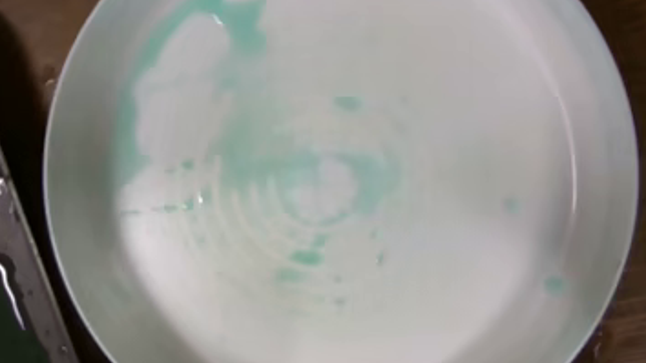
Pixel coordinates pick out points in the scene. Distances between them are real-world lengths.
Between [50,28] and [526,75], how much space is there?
179mm

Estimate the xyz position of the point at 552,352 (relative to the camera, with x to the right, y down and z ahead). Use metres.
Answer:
(0.073, 0.055, 0.198)

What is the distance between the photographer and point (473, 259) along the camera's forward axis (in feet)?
0.68

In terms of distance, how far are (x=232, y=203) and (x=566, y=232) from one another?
114 millimetres

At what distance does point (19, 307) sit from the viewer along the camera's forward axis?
0.24 meters

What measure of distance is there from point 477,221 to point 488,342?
4.1 centimetres

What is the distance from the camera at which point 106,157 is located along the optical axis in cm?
21.6

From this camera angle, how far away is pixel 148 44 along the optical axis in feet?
0.71

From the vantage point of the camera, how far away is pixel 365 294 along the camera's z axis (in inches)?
8.45

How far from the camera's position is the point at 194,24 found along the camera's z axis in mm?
216

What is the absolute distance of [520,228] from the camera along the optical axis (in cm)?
20.4

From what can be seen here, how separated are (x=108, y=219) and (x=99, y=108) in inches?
1.64

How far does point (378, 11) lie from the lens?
20.8 centimetres

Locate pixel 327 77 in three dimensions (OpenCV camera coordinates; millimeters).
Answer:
(1, -37, 211)

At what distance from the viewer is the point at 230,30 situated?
0.21 metres

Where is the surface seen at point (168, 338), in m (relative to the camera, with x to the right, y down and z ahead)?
(-0.059, 0.060, 0.219)

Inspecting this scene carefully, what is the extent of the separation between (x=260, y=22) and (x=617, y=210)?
5.22 inches
